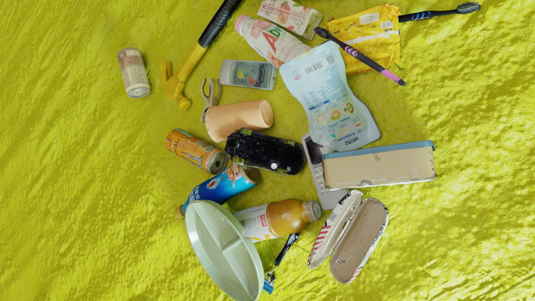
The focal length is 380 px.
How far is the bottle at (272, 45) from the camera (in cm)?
74.3
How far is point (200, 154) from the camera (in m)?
0.818
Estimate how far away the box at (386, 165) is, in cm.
60.7
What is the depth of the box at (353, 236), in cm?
64.8
